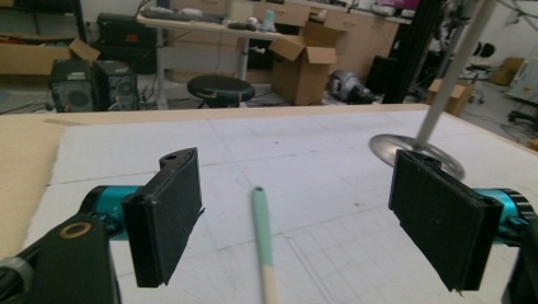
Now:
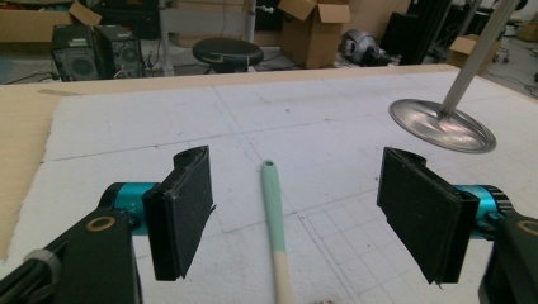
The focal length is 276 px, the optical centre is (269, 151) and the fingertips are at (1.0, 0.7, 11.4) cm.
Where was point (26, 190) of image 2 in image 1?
[33, 210]
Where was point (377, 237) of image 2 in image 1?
[356, 256]
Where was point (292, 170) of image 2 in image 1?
[280, 195]
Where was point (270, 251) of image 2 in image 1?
[259, 266]
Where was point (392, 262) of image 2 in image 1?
[369, 278]
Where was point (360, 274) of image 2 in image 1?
[341, 288]
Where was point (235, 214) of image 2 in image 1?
[227, 234]
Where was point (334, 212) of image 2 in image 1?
[317, 233]
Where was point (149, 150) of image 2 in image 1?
[148, 175]
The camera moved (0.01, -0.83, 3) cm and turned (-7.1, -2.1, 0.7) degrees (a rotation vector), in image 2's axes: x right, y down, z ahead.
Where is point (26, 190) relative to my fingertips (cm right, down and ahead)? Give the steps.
Same point in image 1: (33, 210)
Lens distortion: small
With the camera's turn undone = (33, 210) rotated by (7.1, 2.1, -0.7) degrees = (55, 176)
Disparity in x = 55 − 26 = 29 px
Pixels from centre = 55 − 269 = -214 px
Depth = (focal length × move right − pixels from centre × move ahead) ÷ disparity = (276 × 0.01 − (-214) × 3) ÷ 29 = (2.76 − (-642)) ÷ 29 = 644.76 ÷ 29 = 22.2 cm
Right of the camera ≈ -19.8 cm
Down from the camera ≈ 3.2 cm
Offset = (right, down, depth) − fingertips = (-19.8, 3.2, 22.2) − (1.0, 0.7, 11.4) = (-20.8, 2.5, 10.8) cm
If I closed now, would that point be between the fingertips? no
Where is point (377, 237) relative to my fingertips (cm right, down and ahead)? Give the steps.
Same point in image 1: (356, 256)
Lens distortion: small
With the camera's turn undone = (356, 256) rotated by (7.1, 2.1, -0.7) degrees = (365, 218)
Disparity in y = 218 − 237 = -19 px
Pixels from centre = 218 − 151 = 67 px
Depth = (focal length × move down − pixels from centre × move ahead) ÷ disparity = (276 × (-0.83) − 67 × 3) ÷ (-19) = (-229.08 − 201) ÷ (-19) = -430.08 ÷ (-19) = 22.6 cm
Right of the camera = (x − centre x) × depth ÷ focal length = (377 − 269) × 22.6 ÷ 276 = 8.8 cm
Down from the camera = (y − centre y) × depth ÷ focal length = (237 − 151) × 22.6 ÷ 276 = 7.0 cm
Offset = (right, down, depth) − fingertips = (8.8, 7.0, 22.6) − (1.0, 0.7, 11.4) = (7.8, 6.3, 11.2) cm
If I closed now, would that point be between the fingertips? no
